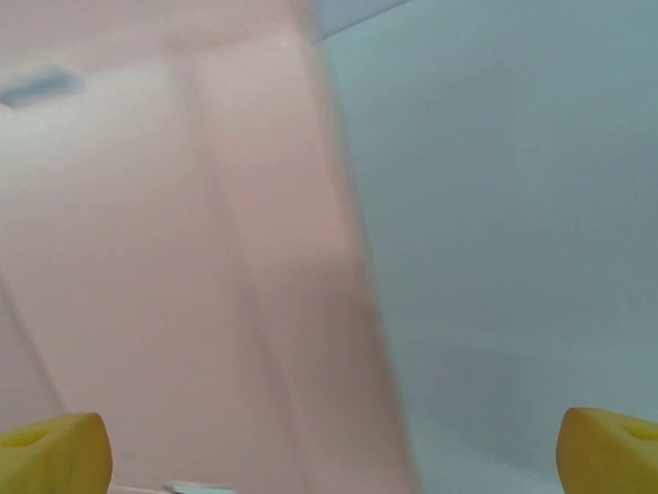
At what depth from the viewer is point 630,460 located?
0.074 m

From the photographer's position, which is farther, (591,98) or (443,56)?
(443,56)

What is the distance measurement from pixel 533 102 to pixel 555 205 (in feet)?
0.303

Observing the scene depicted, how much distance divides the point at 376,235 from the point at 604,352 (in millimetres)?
197

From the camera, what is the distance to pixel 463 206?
1.209 feet

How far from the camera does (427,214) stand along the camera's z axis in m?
0.389

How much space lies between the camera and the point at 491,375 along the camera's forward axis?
0.972 ft

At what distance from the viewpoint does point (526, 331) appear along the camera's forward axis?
29.4cm

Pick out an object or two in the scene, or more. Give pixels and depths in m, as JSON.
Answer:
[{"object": "sheet", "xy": [500, 214], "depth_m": 0.343}]

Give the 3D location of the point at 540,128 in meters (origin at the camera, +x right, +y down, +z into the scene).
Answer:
(0.146, -0.082, 0.353)

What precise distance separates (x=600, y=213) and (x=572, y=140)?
61 mm

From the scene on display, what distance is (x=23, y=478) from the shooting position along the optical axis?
71mm

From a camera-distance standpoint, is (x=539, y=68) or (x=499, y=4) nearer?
(x=539, y=68)

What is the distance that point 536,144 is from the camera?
0.349m

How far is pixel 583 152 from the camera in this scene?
0.322 m

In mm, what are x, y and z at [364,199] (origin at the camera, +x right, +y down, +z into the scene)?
(30, -41, 449)

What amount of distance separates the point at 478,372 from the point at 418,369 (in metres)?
0.042

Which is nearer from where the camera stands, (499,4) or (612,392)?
(612,392)
